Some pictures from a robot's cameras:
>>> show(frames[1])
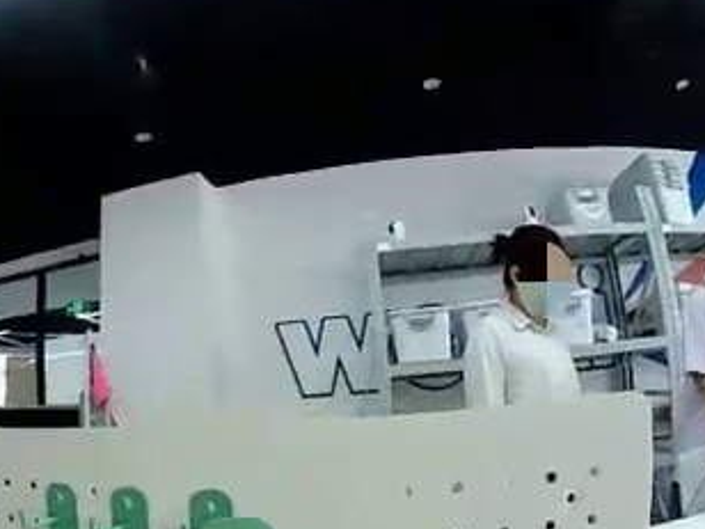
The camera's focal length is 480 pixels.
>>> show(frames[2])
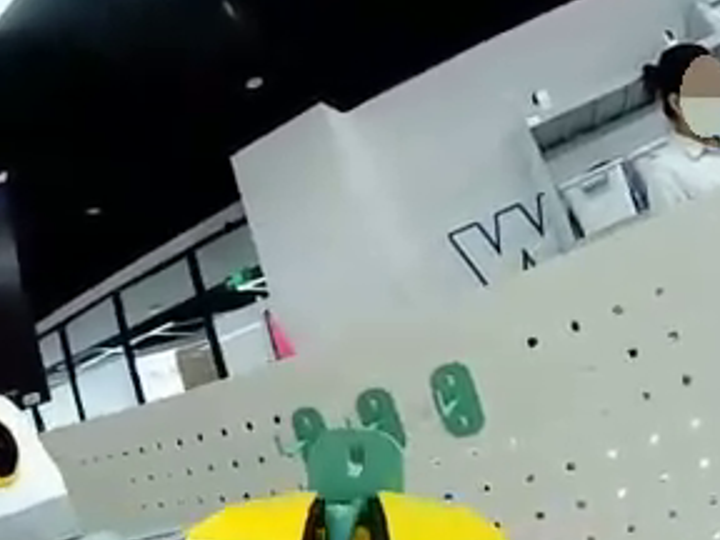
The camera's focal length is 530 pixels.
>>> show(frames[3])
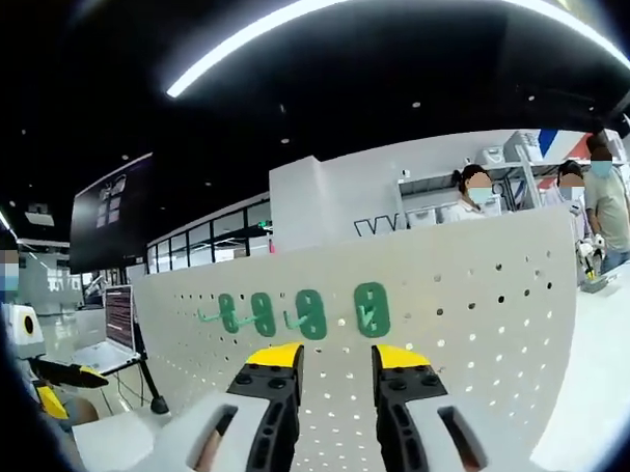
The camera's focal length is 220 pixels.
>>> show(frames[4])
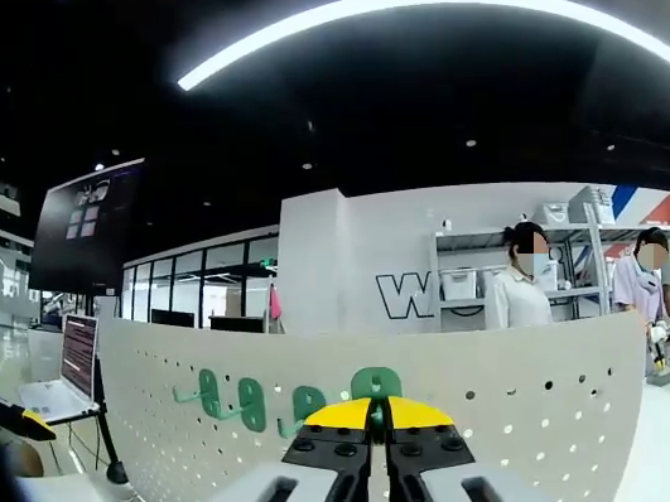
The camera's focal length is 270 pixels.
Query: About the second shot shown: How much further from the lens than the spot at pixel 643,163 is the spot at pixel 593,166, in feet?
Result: The range offset of the spot at pixel 593,166 beyond the spot at pixel 643,163 is 1.7 feet.
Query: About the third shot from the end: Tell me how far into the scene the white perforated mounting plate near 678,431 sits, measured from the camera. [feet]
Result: By my estimate, the white perforated mounting plate near 678,431 is 0.8 feet from the camera.
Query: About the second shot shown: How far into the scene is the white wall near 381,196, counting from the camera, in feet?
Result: The distance between the lens and the white wall near 381,196 is 9.9 feet.
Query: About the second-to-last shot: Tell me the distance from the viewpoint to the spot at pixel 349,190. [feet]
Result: The camera sees the spot at pixel 349,190 at a depth of 9.2 feet.
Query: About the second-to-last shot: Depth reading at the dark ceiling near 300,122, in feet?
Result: Relative to the camera, the dark ceiling near 300,122 sits at a depth of 7.8 feet.
